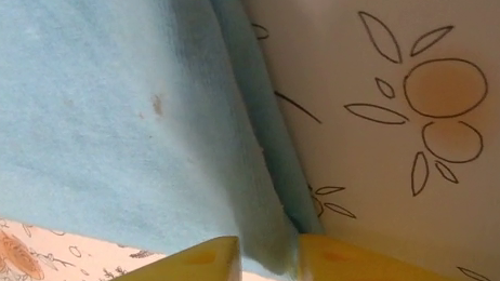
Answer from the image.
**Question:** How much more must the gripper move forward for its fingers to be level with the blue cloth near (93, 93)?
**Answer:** 17 mm.

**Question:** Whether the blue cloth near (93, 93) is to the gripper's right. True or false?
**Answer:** False.

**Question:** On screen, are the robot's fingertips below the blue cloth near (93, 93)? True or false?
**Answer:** True.

